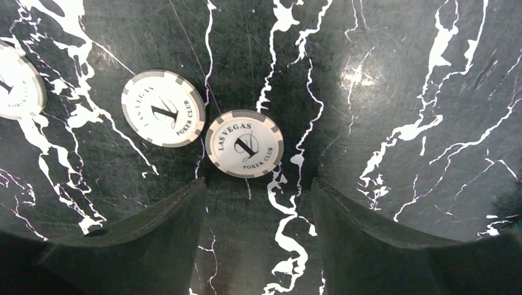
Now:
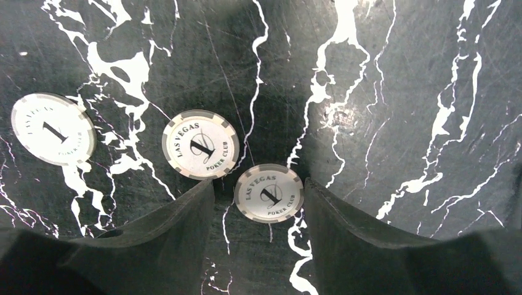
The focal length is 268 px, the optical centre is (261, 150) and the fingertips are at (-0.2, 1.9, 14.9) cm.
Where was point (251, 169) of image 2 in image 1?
[222, 115]
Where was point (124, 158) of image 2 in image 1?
[79, 110]
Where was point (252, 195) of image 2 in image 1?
[225, 145]
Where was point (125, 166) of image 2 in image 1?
[83, 119]
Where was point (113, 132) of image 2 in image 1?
[61, 79]
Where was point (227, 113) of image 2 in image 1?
[180, 50]
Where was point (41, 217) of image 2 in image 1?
[13, 176]
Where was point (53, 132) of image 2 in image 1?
out of view
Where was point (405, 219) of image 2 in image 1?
[398, 171]
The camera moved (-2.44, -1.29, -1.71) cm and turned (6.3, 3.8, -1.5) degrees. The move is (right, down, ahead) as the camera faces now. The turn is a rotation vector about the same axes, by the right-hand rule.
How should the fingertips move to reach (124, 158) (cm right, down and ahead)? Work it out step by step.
In image 1: (79, 110)
Lens distortion: small
Without the rotation = (79, 110) rotated by (-6.3, -3.8, 1.5) degrees = (55, 133)
Disparity in x = 55 - 124 = -69 px
Pixels from centre = 55 - 261 = -206 px
Depth = (focal length × move right - pixels from centre × move ahead) / disparity = (268 × (-2.44) - (-206) × (-1.71)) / (-69) = (-653.92 - 352.26) / (-69) = -1006.18 / (-69) = 14.6 cm
Right of the camera ≈ -7.6 cm
Down from the camera ≈ 0.5 cm
From the fingertips = (right, down, depth) - fingertips = (-7.6, 0.5, 14.6) - (-0.2, 1.9, 14.9) = (-7.4, -1.4, -0.3) cm
Between the fingers? no
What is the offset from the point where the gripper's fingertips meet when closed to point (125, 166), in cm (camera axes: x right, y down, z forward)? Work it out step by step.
In image 1: (83, 119)
Lens distortion: small
Without the rotation = (83, 119) rotated by (-6.3, -3.8, 1.5) degrees = (58, 143)
Disparity in x = 58 - 125 = -67 px
Pixels from centre = 58 - 261 = -203 px
Depth = (focal length × move right - pixels from centre × move ahead) / disparity = (268 × (-2.44) - (-203) × (-1.71)) / (-67) = (-653.92 - 347.13) / (-67) = -1001.05 / (-67) = 14.9 cm
Right of the camera = (x - centre x) × depth / focal length = (125 - 261) × 14.9 / 268 = -7.6 cm
Down from the camera = (y - centre y) × depth / focal length = (166 - 150) × 14.9 / 268 = 0.9 cm
From the fingertips = (right, down, depth) - fingertips = (-7.6, 0.9, 14.9) - (-0.2, 1.9, 14.9) = (-7.4, -1.0, 0.0) cm
Between the fingers? no
